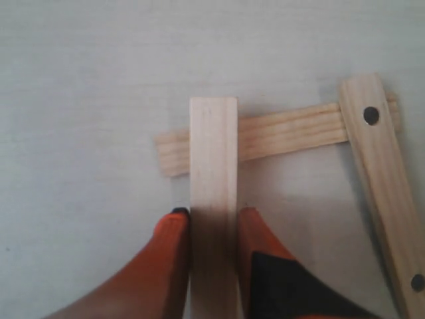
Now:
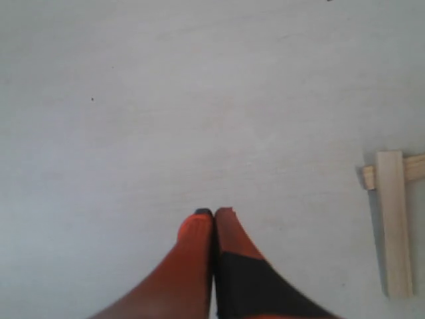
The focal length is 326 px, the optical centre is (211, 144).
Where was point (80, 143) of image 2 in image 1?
out of view
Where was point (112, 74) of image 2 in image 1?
out of view
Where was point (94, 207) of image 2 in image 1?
out of view
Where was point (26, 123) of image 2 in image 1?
out of view
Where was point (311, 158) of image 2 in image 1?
[79, 109]
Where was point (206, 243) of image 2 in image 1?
on the gripper
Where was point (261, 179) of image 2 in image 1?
out of view
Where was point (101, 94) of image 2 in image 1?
out of view
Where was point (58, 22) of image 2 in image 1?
out of view
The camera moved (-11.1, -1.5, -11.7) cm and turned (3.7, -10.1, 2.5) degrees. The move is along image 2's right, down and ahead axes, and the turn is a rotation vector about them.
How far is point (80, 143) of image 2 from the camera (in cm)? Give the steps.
Same point in image 1: out of view, so can't triangulate
Depth ≈ 28.2 cm
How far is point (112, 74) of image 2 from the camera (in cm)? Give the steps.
Same point in image 1: out of view, so can't triangulate
Depth ≈ 28.8 cm
